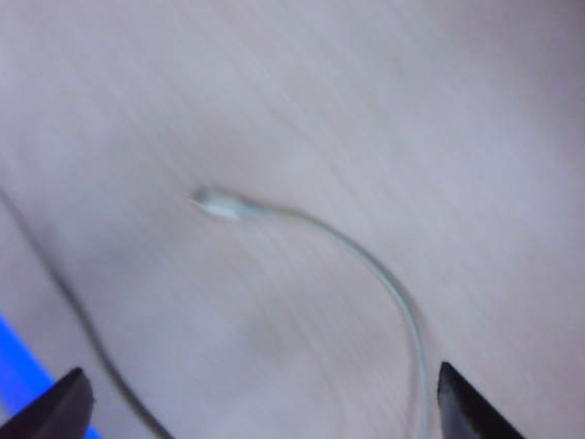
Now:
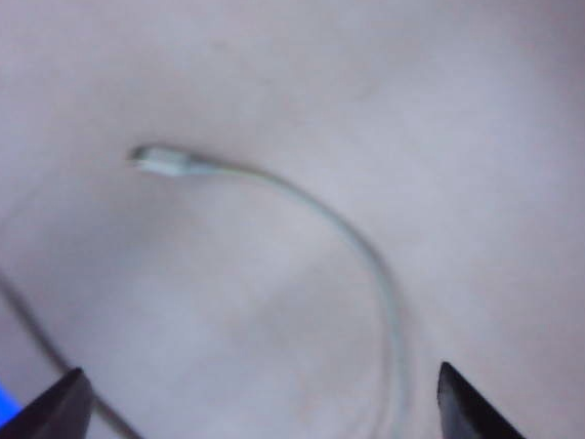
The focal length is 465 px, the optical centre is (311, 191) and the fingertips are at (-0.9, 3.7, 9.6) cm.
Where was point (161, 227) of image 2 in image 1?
[214, 258]
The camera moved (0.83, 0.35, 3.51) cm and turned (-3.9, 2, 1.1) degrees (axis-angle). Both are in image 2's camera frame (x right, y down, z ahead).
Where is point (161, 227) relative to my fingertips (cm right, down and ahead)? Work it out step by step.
Same point in image 1: (214, 258)
Lens distortion: small
Without the rotation = (214, 258) rotated by (3.9, -2, -1.1) degrees = (199, 228)
Disparity in x = 199 - 161 = 38 px
Pixels from centre = 199 - 311 = -112 px
Depth = (focal length * move right - pixels from centre * move ahead) / disparity = (465 * 0.83 - (-112) * 3.51) / 38 = (385.95 - (-393.12)) / 38 = 779.07 / 38 = 20.5 cm
Right of the camera = (x - centre x) * depth / focal length = (161 - 311) * 20.5 / 465 = -6.6 cm
Down from the camera = (y - centre y) * depth / focal length = (227 - 191) * 20.5 / 465 = 1.6 cm
From the fingertips = (right, down, depth) - fingertips = (-6.6, 1.6, 20.5) - (-0.9, 3.7, 9.6) = (-5.7, -2.1, 10.9) cm
Between the fingers? no
